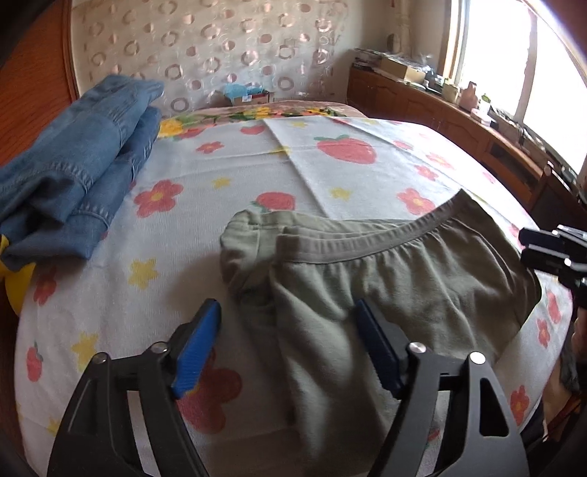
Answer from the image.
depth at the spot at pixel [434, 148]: 12 inches.
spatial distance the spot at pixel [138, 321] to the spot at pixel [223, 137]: 9 inches.
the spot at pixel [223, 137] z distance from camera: 10 inches.
